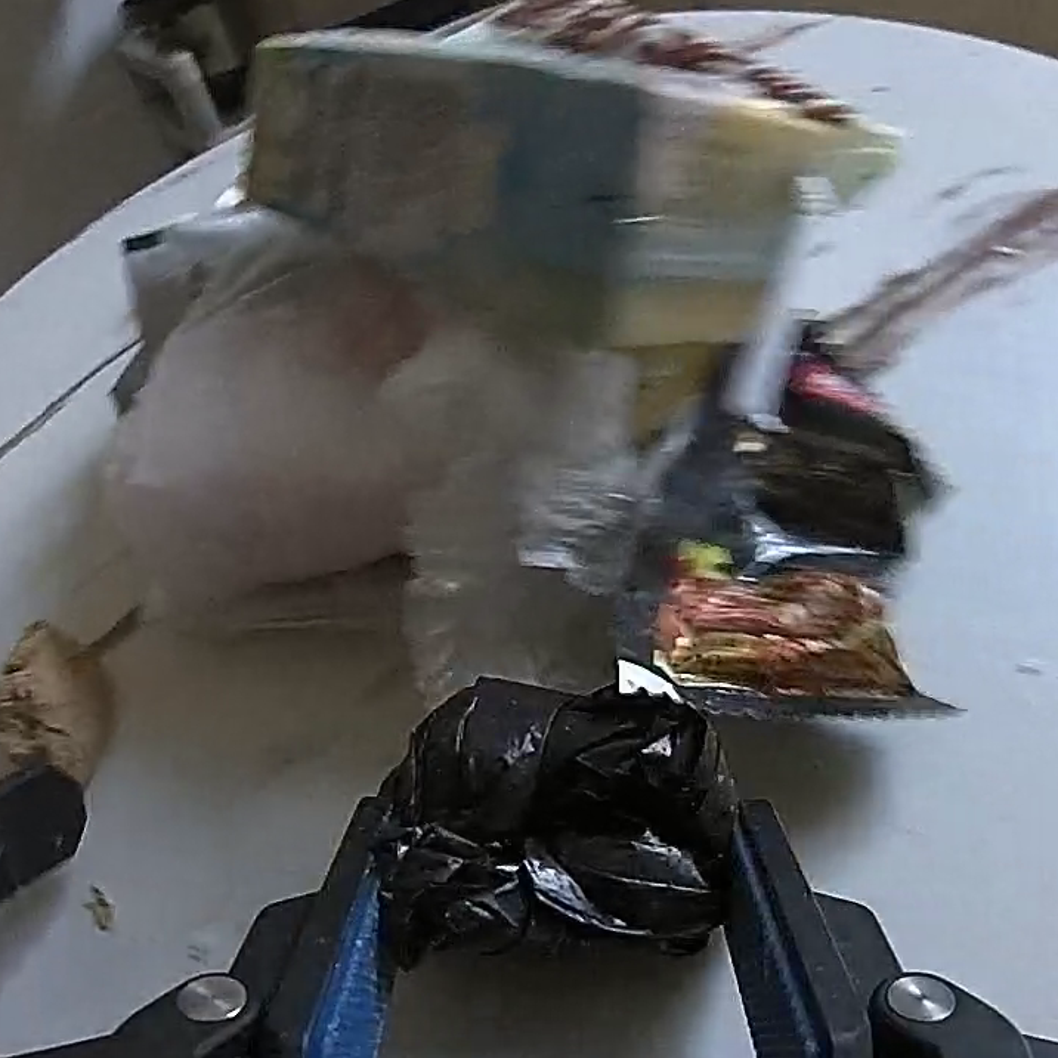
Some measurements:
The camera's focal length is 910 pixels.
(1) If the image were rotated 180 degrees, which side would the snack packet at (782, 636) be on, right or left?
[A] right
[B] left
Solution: [B] left
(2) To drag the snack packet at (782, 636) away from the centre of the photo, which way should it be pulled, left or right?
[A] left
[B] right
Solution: [B] right
